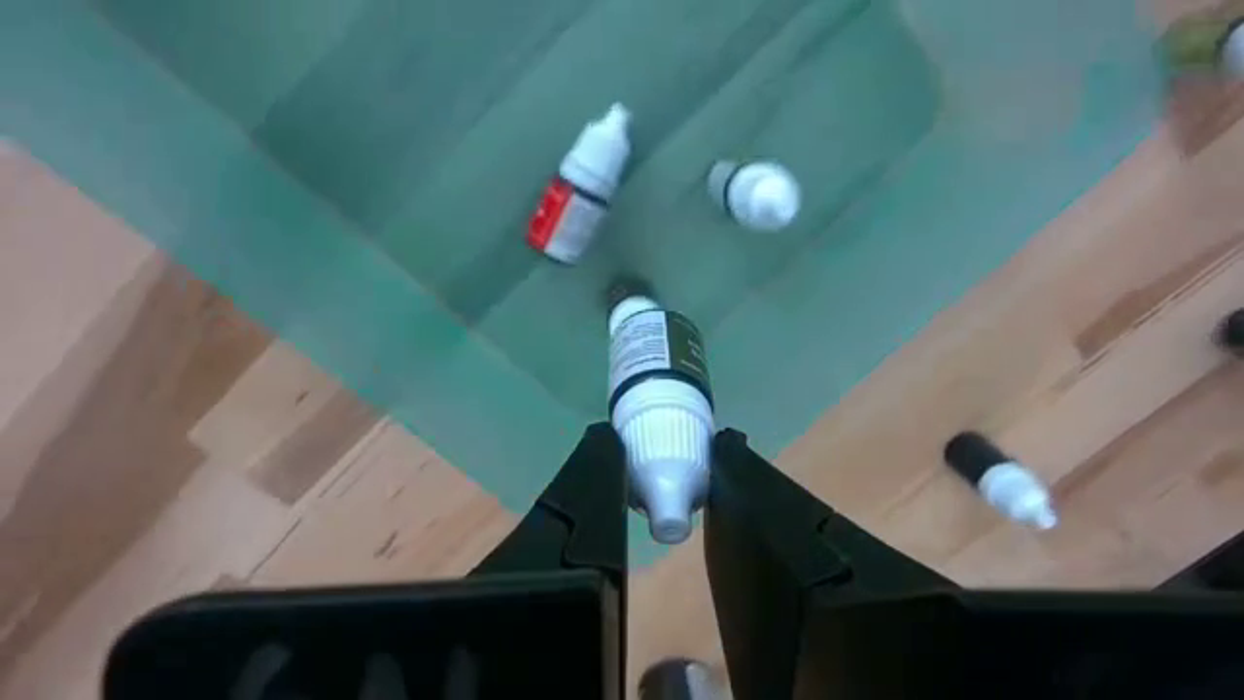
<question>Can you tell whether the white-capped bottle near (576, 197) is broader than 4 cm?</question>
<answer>no</answer>
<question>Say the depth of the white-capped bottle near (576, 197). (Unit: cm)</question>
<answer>Somewhere near 18.2 cm.</answer>
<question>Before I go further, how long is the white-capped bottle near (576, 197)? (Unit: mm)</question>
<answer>Approximately 48 mm.</answer>
